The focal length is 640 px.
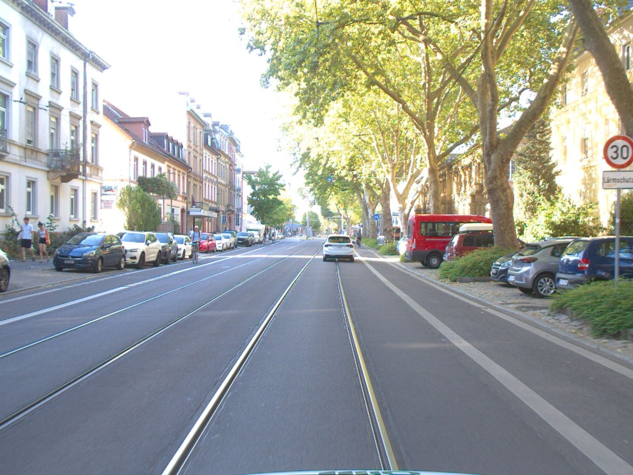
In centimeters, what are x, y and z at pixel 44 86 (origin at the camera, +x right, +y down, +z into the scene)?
(-1469, -780, 3496)

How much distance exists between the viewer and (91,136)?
4160 centimetres

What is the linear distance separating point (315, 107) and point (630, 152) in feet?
69.4

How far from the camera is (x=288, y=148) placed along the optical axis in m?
65.6

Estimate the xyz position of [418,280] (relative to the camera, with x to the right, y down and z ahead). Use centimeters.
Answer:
(360, 145, 2244)

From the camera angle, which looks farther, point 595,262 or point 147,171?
point 147,171

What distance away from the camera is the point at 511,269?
1731 centimetres

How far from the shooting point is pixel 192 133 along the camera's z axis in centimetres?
7599

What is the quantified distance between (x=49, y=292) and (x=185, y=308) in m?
6.85

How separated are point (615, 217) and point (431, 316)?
19.8m

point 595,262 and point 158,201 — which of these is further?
point 158,201

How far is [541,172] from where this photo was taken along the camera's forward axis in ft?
133

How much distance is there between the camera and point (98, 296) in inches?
640

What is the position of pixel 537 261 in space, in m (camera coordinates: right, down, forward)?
(5.73, 0.59, 16.39)

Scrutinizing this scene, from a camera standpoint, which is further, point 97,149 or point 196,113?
point 196,113

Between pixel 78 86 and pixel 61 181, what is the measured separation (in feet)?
21.1

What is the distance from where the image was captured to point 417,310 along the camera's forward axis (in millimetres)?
13319

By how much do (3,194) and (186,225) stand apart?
1623 inches

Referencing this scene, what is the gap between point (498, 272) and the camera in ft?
66.0

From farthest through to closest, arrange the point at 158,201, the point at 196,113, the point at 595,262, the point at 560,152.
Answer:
the point at 196,113 > the point at 158,201 > the point at 560,152 > the point at 595,262

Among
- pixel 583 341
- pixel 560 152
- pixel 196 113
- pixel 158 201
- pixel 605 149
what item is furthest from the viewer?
pixel 196 113

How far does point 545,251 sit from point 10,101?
1032 inches

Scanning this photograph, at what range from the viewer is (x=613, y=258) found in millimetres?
13945
